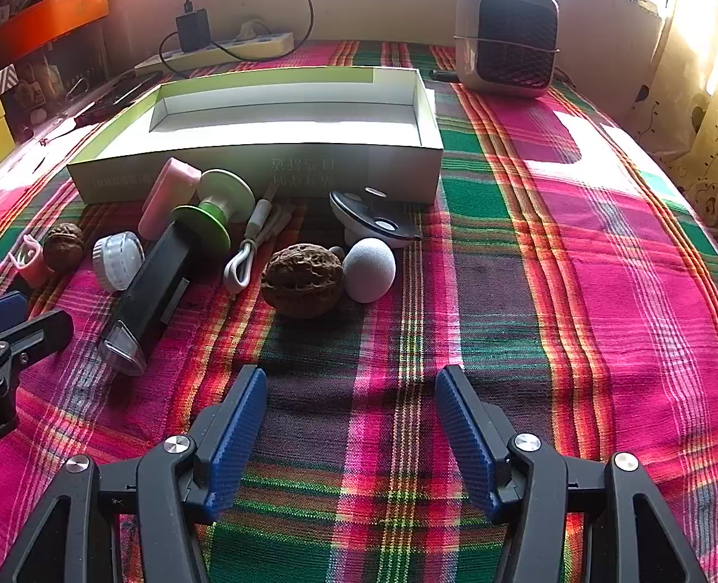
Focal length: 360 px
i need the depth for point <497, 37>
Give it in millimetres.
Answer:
Roughly 272 millimetres from the viewpoint.
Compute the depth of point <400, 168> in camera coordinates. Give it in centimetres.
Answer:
Approximately 18 centimetres.
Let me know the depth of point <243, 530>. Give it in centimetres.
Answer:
9 centimetres.
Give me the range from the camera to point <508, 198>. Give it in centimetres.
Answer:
It's roughly 20 centimetres from the lens.
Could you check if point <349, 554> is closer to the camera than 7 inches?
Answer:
Yes
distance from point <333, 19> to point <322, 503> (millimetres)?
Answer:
Looks like 636 millimetres.
